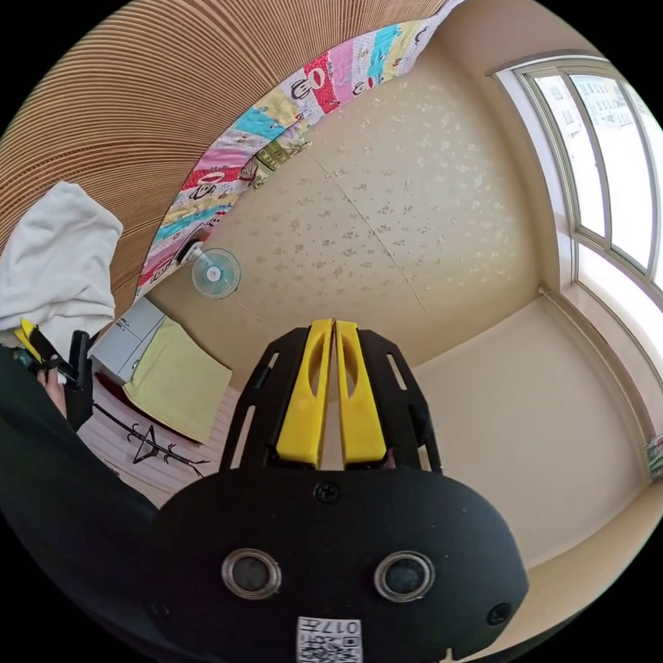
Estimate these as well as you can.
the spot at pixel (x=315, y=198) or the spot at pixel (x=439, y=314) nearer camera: spot at pixel (x=315, y=198)
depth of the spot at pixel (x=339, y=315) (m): 1.65
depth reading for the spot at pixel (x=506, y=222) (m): 1.16
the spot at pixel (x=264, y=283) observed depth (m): 1.52
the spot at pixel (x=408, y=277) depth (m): 1.51
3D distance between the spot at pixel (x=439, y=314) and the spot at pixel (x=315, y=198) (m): 1.39
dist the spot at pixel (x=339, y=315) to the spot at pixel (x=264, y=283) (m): 0.62
